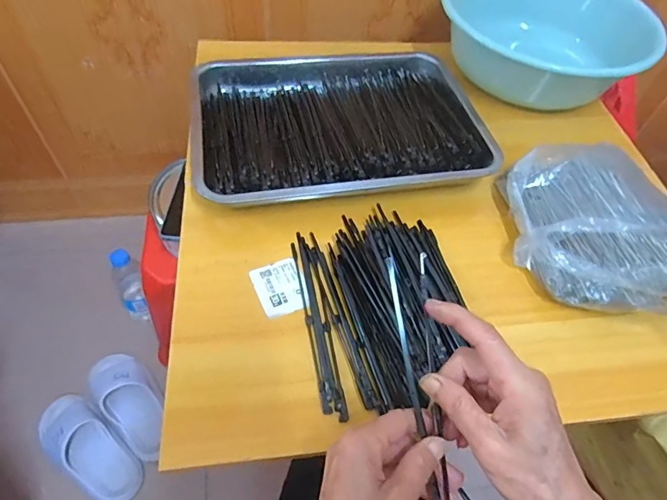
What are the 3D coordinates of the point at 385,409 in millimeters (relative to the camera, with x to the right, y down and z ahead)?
(43, 133, 367)

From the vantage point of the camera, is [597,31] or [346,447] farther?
[597,31]

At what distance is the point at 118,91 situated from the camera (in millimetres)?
821

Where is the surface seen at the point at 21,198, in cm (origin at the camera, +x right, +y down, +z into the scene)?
(-72.7, -12.0, 103.0)

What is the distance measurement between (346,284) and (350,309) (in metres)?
0.027

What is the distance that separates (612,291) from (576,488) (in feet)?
0.716

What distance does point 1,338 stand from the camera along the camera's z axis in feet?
2.907

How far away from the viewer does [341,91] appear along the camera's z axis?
600 mm

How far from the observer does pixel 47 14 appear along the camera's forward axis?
0.695 metres

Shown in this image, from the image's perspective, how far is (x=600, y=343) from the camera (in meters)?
0.437

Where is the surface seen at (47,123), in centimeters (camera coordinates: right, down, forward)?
(-55.8, -24.6, 86.1)

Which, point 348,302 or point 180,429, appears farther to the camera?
point 348,302

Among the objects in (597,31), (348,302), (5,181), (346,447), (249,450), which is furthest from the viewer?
(5,181)

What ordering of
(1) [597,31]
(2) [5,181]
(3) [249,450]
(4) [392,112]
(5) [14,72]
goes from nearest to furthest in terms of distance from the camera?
(3) [249,450], (4) [392,112], (1) [597,31], (5) [14,72], (2) [5,181]

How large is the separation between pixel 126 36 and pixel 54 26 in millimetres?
109

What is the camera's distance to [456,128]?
0.535 metres

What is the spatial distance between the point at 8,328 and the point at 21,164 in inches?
13.81

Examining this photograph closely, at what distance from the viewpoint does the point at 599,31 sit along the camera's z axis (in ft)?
2.079

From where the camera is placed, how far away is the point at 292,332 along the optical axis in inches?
16.16

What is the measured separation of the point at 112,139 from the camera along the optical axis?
0.910 m

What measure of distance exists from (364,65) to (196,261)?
1.240 ft

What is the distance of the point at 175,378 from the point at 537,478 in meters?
0.282
